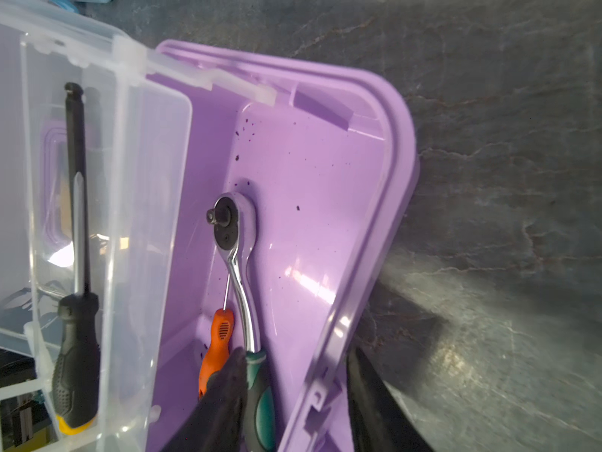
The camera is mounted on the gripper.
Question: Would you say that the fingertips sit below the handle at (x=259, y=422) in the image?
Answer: No.

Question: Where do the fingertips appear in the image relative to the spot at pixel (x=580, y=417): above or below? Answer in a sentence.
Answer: In the image, the fingertips are above the spot at pixel (x=580, y=417).

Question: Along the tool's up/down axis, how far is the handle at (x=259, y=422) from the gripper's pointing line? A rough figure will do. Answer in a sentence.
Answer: The TCP, moving up or down in the tool frame to center on the handle at (x=259, y=422), needs to go 4 inches down.

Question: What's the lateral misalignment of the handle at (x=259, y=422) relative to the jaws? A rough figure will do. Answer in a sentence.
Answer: To line the gripper up with the handle at (x=259, y=422), it needs to move 1 inch to the left.

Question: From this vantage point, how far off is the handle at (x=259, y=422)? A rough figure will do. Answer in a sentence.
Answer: The camera is separated from the handle at (x=259, y=422) by 7 inches.

